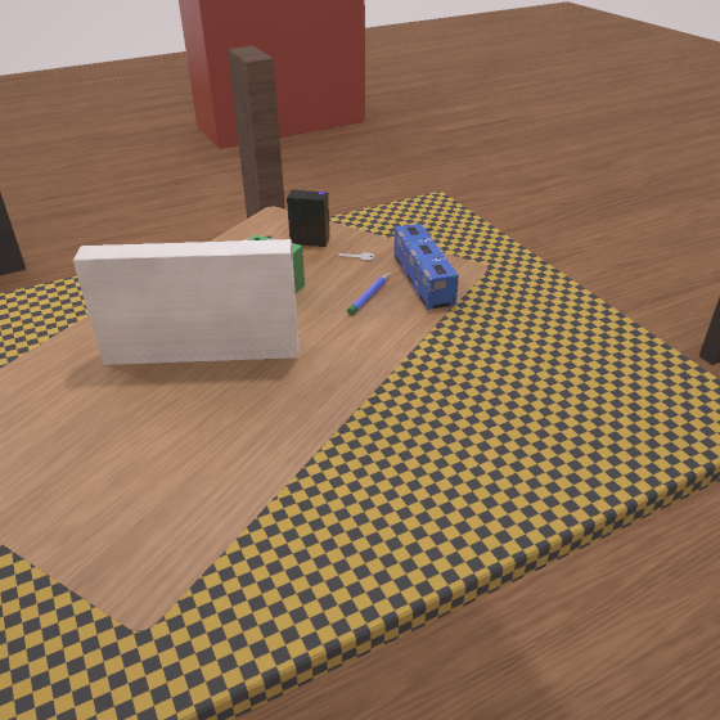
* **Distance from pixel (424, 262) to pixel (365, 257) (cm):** 11.6
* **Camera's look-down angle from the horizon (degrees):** 37
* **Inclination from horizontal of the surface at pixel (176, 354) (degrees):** 90
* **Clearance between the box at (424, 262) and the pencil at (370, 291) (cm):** 2.0
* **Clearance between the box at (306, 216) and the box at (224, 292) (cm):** 22.3
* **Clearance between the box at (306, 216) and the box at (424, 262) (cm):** 9.5
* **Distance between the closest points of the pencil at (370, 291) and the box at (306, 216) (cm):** 11.4
